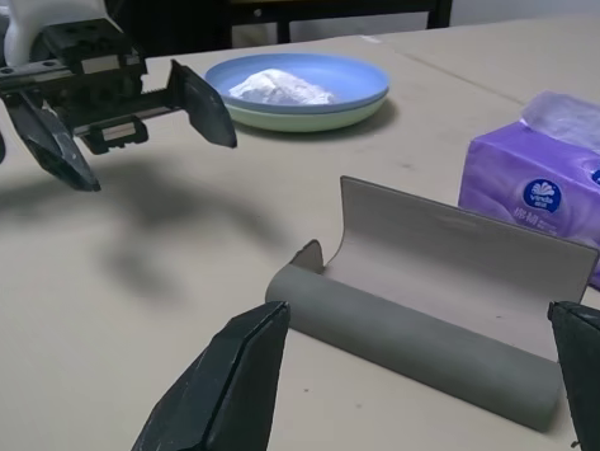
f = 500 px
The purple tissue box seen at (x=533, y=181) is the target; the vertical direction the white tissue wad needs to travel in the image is down.
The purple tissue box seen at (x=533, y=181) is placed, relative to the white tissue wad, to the right in this shot.
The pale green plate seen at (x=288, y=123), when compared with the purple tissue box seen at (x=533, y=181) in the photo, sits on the left.
